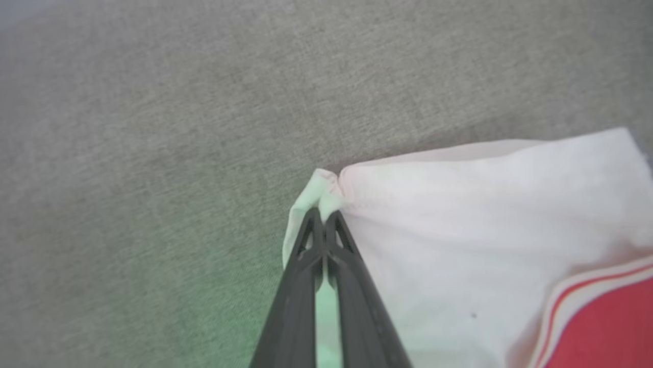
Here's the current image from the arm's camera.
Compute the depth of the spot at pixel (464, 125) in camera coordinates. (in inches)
4.7 inches.

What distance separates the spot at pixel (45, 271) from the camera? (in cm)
10.5 centimeters.

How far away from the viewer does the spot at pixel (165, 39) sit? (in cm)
11.7 centimeters.

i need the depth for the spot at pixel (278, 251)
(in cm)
11.1 centimeters.

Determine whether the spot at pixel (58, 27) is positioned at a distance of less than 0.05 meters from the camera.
No.

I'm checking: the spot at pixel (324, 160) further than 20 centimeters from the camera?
No.

